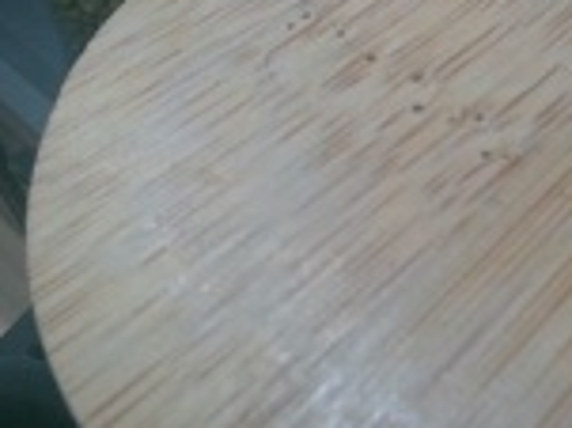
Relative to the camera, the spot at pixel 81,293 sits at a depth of 7 centimeters.
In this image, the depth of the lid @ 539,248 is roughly 7 centimeters.
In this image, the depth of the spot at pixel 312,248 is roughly 7 centimeters.
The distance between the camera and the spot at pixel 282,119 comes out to 8 centimeters.
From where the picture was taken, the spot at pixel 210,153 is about 8 centimeters away.
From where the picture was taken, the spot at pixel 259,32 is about 8 centimeters away.
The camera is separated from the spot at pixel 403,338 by 6 centimeters.
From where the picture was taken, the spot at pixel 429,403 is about 6 centimeters away.
